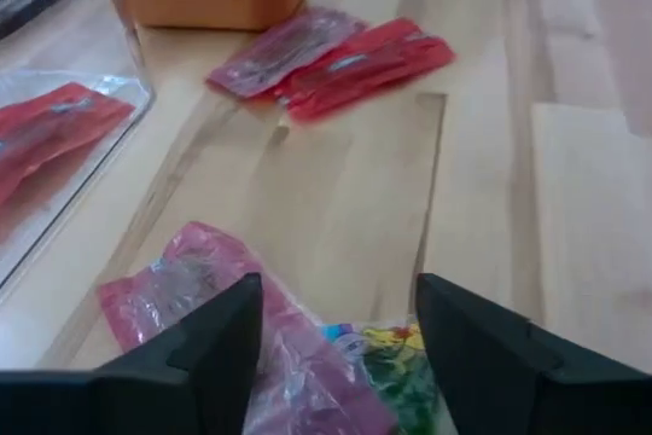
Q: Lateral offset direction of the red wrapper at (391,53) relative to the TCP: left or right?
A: right
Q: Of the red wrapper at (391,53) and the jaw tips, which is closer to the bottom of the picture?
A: the jaw tips
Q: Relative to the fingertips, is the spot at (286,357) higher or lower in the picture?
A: lower
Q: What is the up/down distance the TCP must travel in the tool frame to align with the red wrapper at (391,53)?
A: up: 0.070 metres
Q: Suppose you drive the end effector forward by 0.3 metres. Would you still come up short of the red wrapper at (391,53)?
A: no
